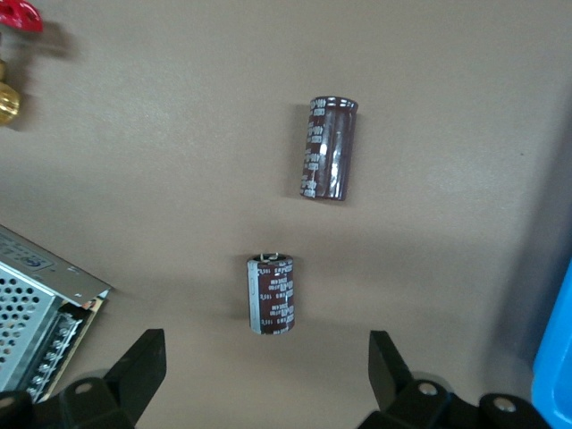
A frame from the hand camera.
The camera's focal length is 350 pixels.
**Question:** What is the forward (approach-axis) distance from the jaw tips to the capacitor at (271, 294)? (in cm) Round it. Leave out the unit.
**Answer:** 5

